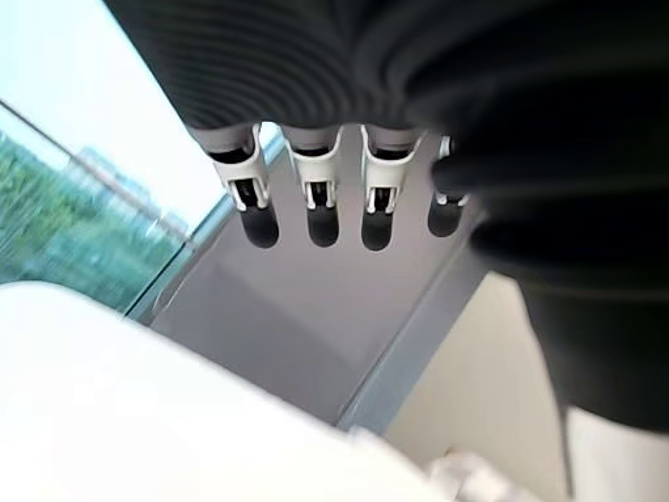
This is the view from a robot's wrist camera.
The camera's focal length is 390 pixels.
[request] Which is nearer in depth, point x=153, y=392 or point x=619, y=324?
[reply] point x=619, y=324
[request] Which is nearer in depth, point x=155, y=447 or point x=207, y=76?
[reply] point x=207, y=76
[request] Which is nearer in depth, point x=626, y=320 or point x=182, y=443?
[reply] point x=626, y=320
